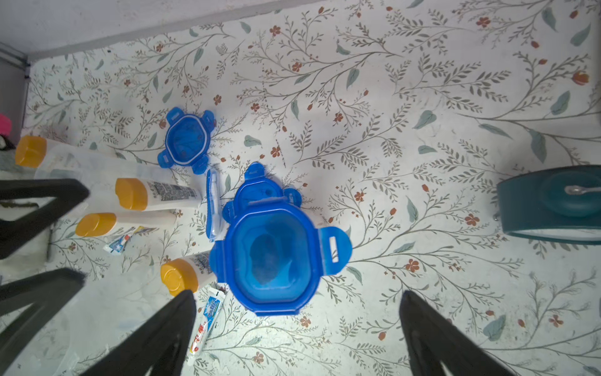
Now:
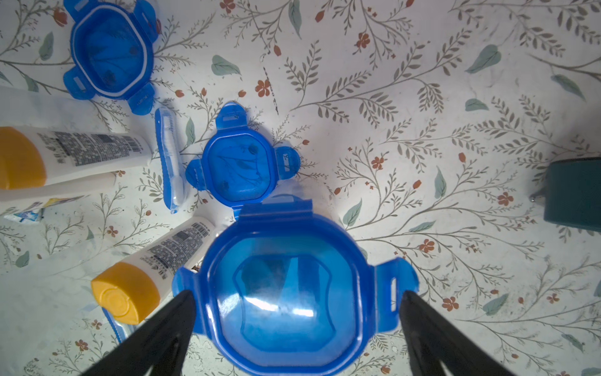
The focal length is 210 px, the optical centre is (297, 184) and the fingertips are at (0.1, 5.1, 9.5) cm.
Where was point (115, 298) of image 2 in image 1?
[172, 277]
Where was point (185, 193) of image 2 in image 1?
[221, 227]
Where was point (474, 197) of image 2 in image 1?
[444, 219]
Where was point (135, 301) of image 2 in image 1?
[184, 280]
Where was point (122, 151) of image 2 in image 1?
[185, 195]
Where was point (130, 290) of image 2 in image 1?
[182, 273]
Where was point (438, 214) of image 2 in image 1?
[416, 236]
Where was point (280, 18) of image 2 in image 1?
[286, 110]
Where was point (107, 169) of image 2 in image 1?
[175, 206]
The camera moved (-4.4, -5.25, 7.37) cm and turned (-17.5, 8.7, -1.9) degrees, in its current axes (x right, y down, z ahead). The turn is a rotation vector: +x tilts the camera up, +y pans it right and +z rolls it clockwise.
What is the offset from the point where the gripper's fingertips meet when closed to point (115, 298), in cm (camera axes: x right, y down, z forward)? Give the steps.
Match in image 1: (172, 277)
Lens distortion: small
With the camera's turn undone = (172, 277) rotated by (17.5, -8.7, 1.9) degrees = (135, 208)
Parallax in y = 208 - 298 = -90 px
Pixels from centre = 208 - 184 = 24 px
Depth = (focal length · move down - pixels from centre · move ahead) / parallax = (210 · (-5.25) - 24 · 7.37) / (-90) = (-1102.5 - 176.88) / (-90) = -1279.38 / (-90) = 14.2 cm
Right of the camera ≈ -12.4 cm
Down from the camera ≈ 7.2 cm
From the fingertips = (right, down, depth) - fingertips = (-12.4, 7.2, 14.2) - (0.1, 5.1, 9.5) = (-12.5, 2.1, 4.7) cm
If I closed now, would that point be between the fingertips? no
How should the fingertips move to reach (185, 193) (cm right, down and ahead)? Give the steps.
Match in image 1: (221, 227)
Lens distortion: small, but non-square pixels can throw off triangulation
Depth by eye ≈ 24.9 cm
Right of the camera = (x - centre x) · depth / focal length = (185 - 297) · 24.9 / 210 = -13.3 cm
Down from the camera = (y - centre y) · depth / focal length = (193 - 184) · 24.9 / 210 = 1.1 cm
From the fingertips = (right, down, depth) - fingertips = (-13.3, 1.1, 24.9) - (0.1, 5.1, 9.5) = (-13.4, -4.0, 15.4) cm
If I closed now, would that point be between the fingertips? no
